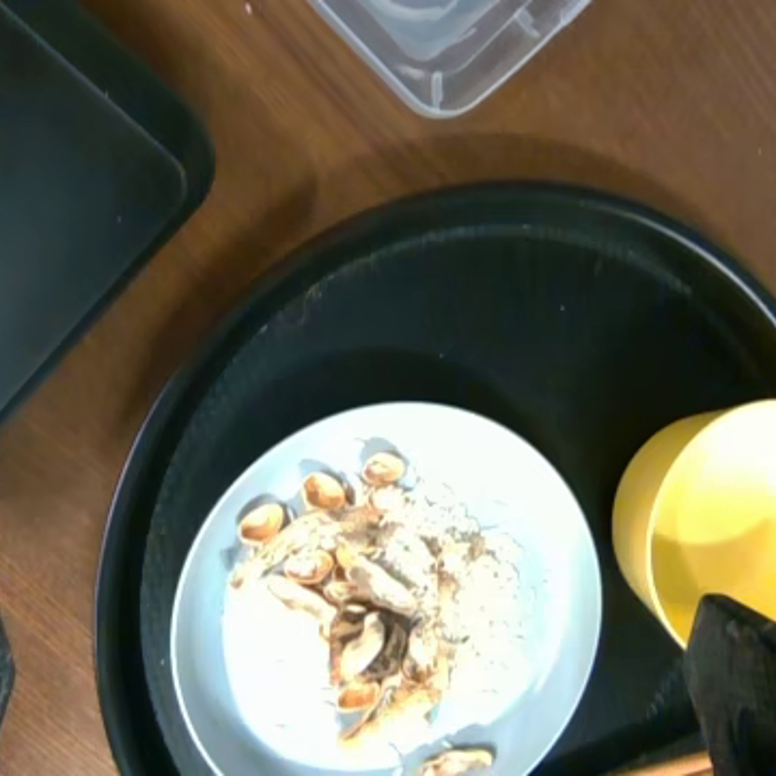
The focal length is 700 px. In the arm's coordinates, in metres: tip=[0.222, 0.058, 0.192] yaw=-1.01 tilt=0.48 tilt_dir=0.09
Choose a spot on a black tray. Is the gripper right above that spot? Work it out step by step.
Black tray: pixel (522, 302)
Going straight down, the gripper lands at: (239, 455)
Error right in the picture: about 0.127 m
Error up in the picture: about 0.068 m
Picture right, in the arm's axes = (cos(yaw), sin(yaw)) = (cos(-1.01), sin(-1.01)) = (0.532, -0.847)
Picture up, in the arm's axes = (-sin(yaw), cos(yaw)) = (0.847, 0.532)
Move = error right * picture right + error up * picture up = 0.127 * (0.532, -0.847) + 0.068 * (0.847, 0.532) = (0.125, -0.071) m
New position = tip + move = (0.222, 0.058) + (0.125, -0.071) = (0.347, -0.013) m
Distance to move = sqrt(0.125^2 + (-0.071)^2) = 0.144 m
Lined up (within 0.02 m)? 0.144 >= 0.02, so no
